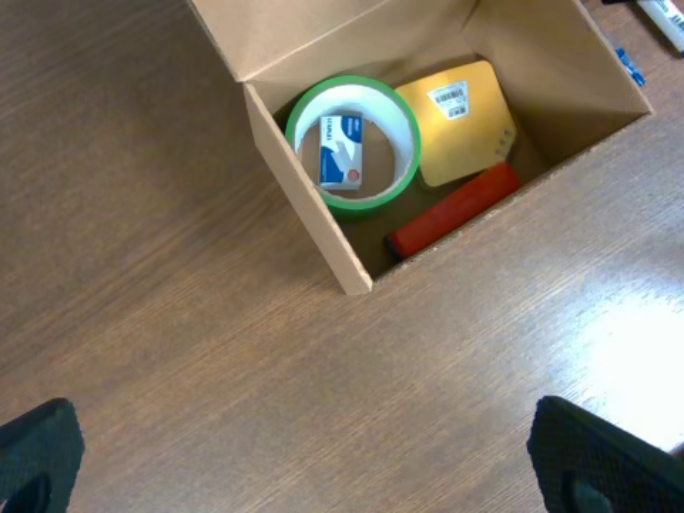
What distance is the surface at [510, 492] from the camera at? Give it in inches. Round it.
13in
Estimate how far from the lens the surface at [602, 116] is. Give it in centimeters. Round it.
30cm
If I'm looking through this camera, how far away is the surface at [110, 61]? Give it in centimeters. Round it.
34cm
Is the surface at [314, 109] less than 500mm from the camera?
yep
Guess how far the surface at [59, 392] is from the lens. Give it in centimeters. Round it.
32cm
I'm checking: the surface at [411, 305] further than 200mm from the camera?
yep
